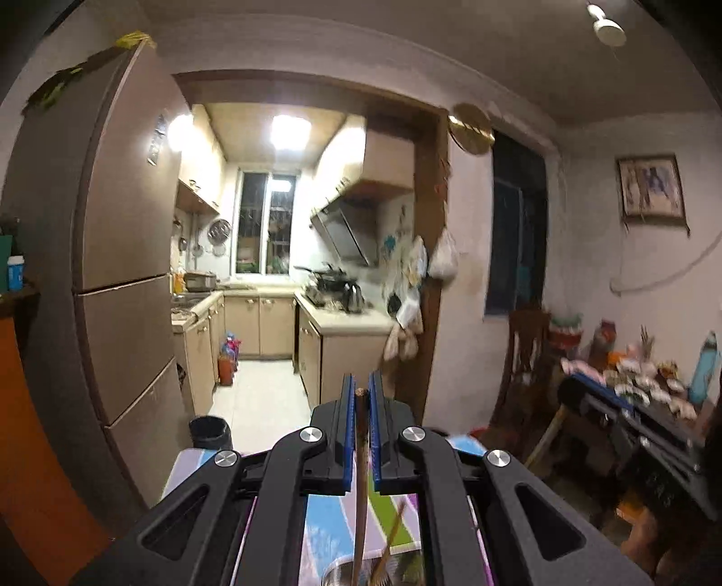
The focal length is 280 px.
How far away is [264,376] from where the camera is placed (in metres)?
2.552

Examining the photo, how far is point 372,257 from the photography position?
2229 millimetres

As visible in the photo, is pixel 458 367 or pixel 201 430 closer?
pixel 201 430

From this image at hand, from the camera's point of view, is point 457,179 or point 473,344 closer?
point 457,179

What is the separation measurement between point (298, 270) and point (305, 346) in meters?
1.420

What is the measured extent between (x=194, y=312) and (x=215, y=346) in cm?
62.4

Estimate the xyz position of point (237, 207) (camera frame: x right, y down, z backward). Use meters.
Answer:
(-1.483, -1.203, -2.967)

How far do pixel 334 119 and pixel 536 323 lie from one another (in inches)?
88.06

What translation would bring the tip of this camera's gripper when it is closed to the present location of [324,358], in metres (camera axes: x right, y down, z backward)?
(-0.210, 0.264, -1.474)

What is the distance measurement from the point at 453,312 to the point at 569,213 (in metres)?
1.502

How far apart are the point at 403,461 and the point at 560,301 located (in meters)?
2.431

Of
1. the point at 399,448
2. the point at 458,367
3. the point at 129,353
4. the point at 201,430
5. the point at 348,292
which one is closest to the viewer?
the point at 399,448

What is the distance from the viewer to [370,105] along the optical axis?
1.245 meters

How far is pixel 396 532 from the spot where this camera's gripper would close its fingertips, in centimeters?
44.2

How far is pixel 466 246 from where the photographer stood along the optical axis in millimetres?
1459

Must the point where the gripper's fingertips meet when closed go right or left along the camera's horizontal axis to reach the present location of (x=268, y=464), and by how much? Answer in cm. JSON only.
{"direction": "left", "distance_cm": 2.6}

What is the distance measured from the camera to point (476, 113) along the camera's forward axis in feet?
4.274

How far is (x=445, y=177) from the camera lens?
4.386 ft

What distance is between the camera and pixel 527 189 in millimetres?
1720

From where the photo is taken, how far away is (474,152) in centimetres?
138.4

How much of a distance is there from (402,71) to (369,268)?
1.583 meters

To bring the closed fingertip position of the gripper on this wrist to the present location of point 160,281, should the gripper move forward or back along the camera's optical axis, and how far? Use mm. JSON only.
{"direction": "forward", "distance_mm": 694}

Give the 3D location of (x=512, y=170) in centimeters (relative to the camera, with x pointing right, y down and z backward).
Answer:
(111.3, -100.4, -163.0)

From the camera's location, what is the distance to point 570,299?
1.810 metres

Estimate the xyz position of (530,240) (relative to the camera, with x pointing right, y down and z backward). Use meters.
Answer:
(1.324, -0.519, -1.820)

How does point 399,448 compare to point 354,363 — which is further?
point 354,363

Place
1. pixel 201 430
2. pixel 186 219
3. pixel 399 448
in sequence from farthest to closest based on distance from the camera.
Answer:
pixel 186 219 → pixel 201 430 → pixel 399 448
